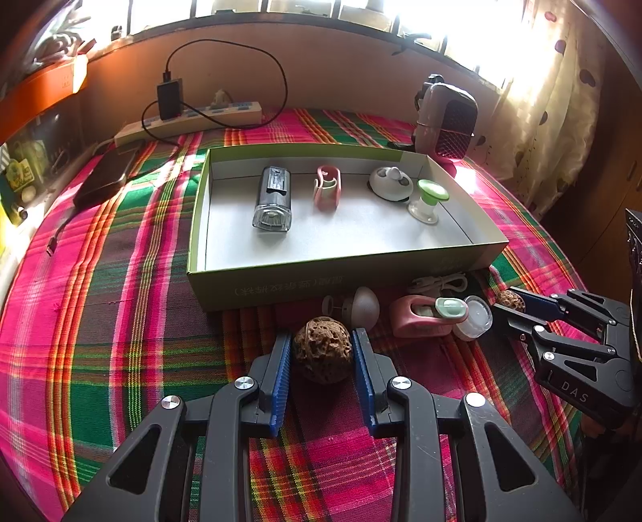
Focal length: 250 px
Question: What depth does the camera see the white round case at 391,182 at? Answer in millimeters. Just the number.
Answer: 223

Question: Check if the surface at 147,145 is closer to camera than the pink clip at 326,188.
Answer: No.

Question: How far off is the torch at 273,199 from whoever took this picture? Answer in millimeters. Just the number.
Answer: 167

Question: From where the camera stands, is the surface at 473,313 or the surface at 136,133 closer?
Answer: surface at 473,313

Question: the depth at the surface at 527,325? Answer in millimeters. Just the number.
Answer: 124

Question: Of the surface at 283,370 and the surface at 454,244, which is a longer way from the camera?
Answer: surface at 454,244

